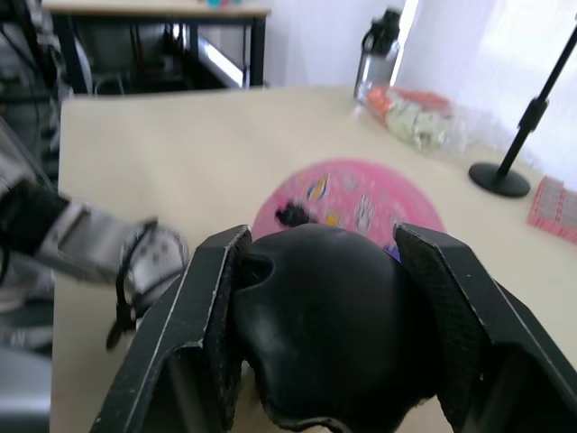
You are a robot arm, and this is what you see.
Operator: Determine whether the point at [61, 139] or the black T-handle at [329, 316] is closer to the camera.
Robot: the black T-handle at [329, 316]
Operator: is the point at [466, 270] behind the point at [420, 194] depth-wise
(Y/N)
Robot: N
Operator: In three-dimensional space, how far apart are the black T-handle at [329, 316] and the point at [121, 248] (m)? Round it.
Robot: 0.28 m
Operator: What distance is the point at [67, 186] from the camera at (m)? Round it.
Robot: 0.49 m
Operator: For this image, is the point at [392, 118] less than 0.29 m away from the camera? (Y/N)
Robot: N
Operator: Find the depth of the point at [312, 171]. Answer in m. Round it.
Robot: 0.29 m
Operator: What distance separates the point at [121, 248] from the camera (m)? Round it.
Robot: 0.30 m
